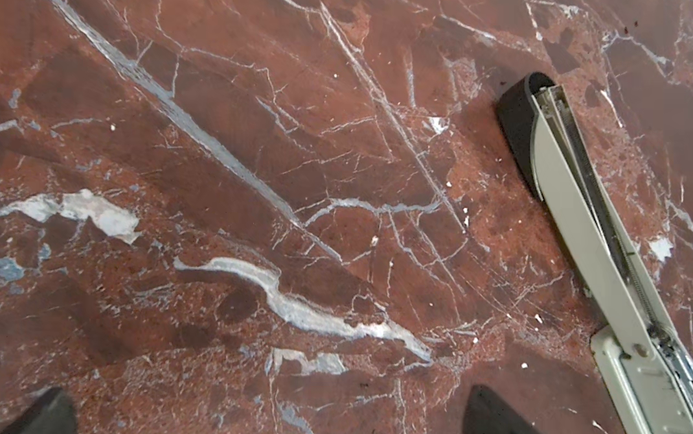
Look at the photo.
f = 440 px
which is nearer, the spot at (316, 38) or the spot at (234, 101)
Reply in plain English.
=> The spot at (234, 101) is closer.
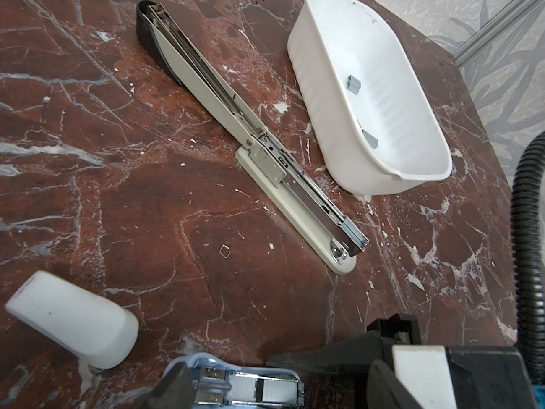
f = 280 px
which is nearer, the spot at (38, 361) or the spot at (221, 177)
Reply in plain English.
=> The spot at (38, 361) is closer.
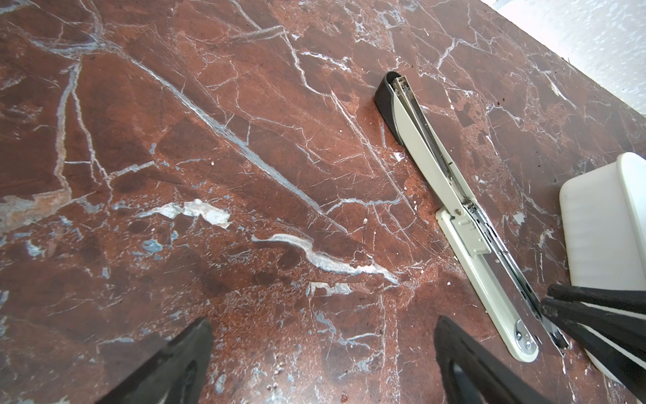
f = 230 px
which is nearer, the spot at (143, 282) or the spot at (322, 28)
Reply in plain English.
=> The spot at (143, 282) is closer.
